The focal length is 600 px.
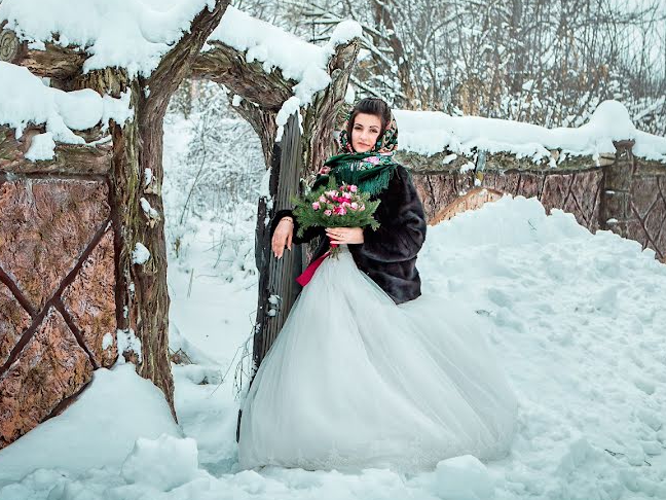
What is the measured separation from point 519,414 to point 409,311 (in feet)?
3.10

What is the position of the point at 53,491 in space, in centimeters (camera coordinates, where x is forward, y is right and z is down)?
(218, -104, 90)

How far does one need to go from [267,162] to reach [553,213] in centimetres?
386

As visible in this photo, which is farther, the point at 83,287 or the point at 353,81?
the point at 353,81

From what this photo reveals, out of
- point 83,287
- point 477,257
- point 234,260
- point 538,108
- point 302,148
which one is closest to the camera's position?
point 83,287

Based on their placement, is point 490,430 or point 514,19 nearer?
point 490,430

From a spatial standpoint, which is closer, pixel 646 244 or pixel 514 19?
pixel 646 244

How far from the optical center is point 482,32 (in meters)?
10.3

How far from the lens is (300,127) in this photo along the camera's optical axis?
359cm

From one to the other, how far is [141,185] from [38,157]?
58 centimetres

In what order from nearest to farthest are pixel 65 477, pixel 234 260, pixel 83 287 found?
pixel 65 477, pixel 83 287, pixel 234 260

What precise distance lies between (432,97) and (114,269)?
27.4 feet

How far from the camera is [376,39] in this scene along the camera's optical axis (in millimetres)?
11689

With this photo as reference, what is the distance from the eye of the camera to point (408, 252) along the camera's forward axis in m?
3.26

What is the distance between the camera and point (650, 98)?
11.3 meters

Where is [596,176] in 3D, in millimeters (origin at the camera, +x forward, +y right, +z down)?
(8175, 3490, -978)

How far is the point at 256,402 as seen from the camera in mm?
2972

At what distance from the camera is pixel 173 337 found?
5538mm

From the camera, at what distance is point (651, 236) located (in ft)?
29.3

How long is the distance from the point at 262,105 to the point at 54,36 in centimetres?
135

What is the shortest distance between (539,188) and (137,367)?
564 cm

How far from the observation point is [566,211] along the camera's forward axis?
25.5ft

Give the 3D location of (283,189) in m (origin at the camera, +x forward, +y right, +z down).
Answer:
(3.51, -0.29, -0.35)
